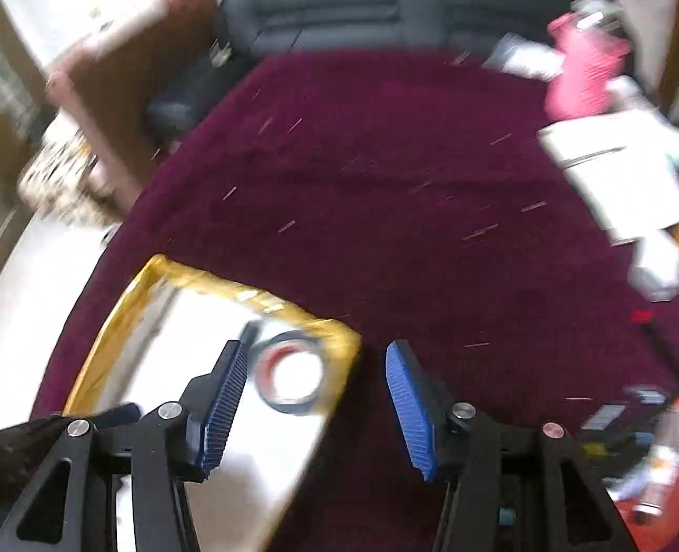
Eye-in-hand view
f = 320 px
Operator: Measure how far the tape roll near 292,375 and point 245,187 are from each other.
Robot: 22.0 cm
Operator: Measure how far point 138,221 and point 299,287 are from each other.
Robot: 23.3 cm
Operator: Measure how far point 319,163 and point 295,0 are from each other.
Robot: 108.9 cm
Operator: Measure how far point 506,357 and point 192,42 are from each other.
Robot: 145.6 cm
